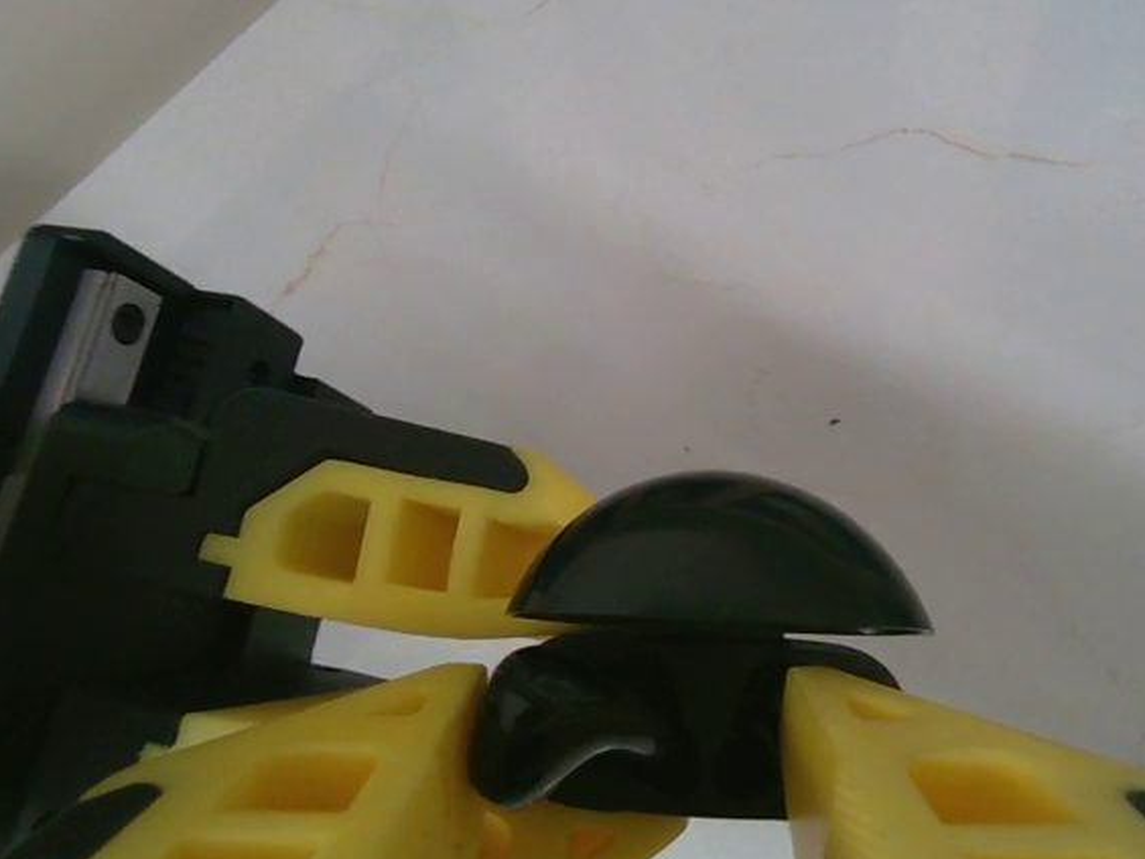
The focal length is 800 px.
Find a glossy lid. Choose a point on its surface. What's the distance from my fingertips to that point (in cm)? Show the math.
Where the fingertips would meet: at (636, 706), depth ≈ 9.4 cm
Glossy lid: at (707, 551), depth ≈ 8.2 cm
Ahead = object depth - fingertip depth = 8.2 - 9.4 = -1.2 cm
Right of the fingertips ≈ 0.7 cm
Down from the fingertips ≈ -2.0 cm
Distance = sqrt(ahead^2 + right^2 + down^2) = sqrt((-1.2)^2 + 0.7^2 + (-2.0)^2) = 2.4 cm
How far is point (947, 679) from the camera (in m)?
0.245
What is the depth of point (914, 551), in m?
0.264
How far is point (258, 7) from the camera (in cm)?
52.6
